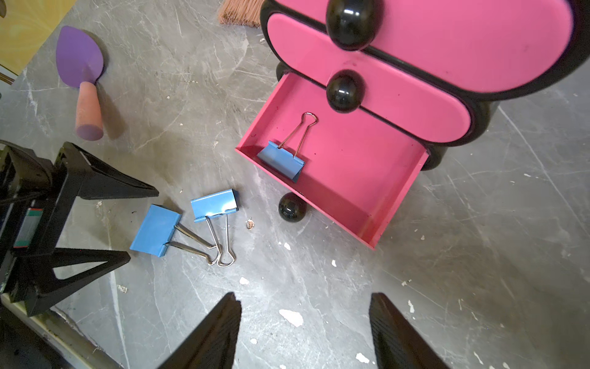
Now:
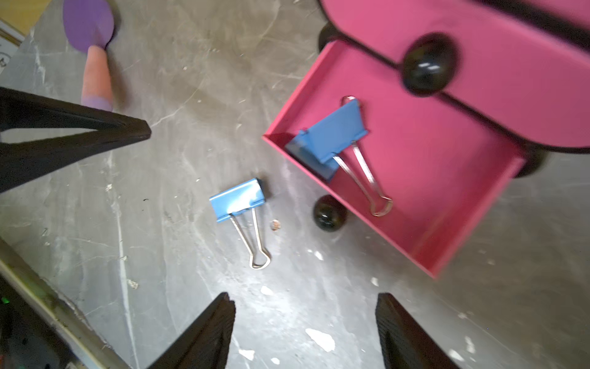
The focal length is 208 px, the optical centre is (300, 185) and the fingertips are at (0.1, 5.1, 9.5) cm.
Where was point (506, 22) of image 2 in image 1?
[382, 64]
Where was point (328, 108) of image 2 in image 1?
[290, 123]
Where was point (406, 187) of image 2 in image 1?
[352, 182]
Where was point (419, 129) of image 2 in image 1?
[360, 136]
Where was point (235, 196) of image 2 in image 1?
[214, 202]
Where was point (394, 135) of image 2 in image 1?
[341, 142]
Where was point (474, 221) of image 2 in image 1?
[398, 203]
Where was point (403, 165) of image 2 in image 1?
[349, 165]
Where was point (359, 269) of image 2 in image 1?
[320, 254]
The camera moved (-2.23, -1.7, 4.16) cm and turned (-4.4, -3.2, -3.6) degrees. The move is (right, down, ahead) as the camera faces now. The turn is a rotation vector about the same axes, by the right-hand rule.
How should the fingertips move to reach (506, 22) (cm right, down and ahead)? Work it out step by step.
Same point in image 1: (382, 64)
Lens distortion: small
Corrected for the turn = (382, 64) rotated by (4.4, 3.2, 3.6) degrees = (409, 44)
Disparity in x = 409 − 506 = -97 px
Pixels from centre = 409 − 300 = 109 px
Depth = (focal length × move right − pixels from centre × move ahead) ÷ disparity = (208 × (-2.23) − 109 × 4.16) ÷ (-97) = (-463.84 − 453.44) ÷ (-97) = -917.28 ÷ (-97) = 9.5 cm
Right of the camera ≈ 9.4 cm
Down from the camera ≈ -6.9 cm
Offset = (right, down, depth) − fingertips = (9.4, -6.9, 9.5) − (0.1, 5.1, 9.5) = (9.3, -12.0, 0.0) cm
Between the fingers? no
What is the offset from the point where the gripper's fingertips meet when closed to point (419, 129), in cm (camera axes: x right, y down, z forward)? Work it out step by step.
Same point in image 1: (360, 136)
Lens distortion: small
Corrected for the turn = (360, 136) rotated by (4.4, 3.2, 3.6) degrees = (378, 122)
Disparity in x = 378 − 419 = -41 px
Pixels from centre = 378 − 300 = 78 px
Depth = (focal length × move right − pixels from centre × move ahead) ÷ disparity = (208 × (-2.23) − 78 × 4.16) ÷ (-41) = (-463.84 − 324.48) ÷ (-41) = -788.32 ÷ (-41) = 19.2 cm
Right of the camera ≈ 11.0 cm
Down from the camera ≈ -4.8 cm
Offset = (right, down, depth) − fingertips = (11.0, -4.8, 19.2) − (0.1, 5.1, 9.5) = (10.9, -9.9, 9.7) cm
Between the fingers? no
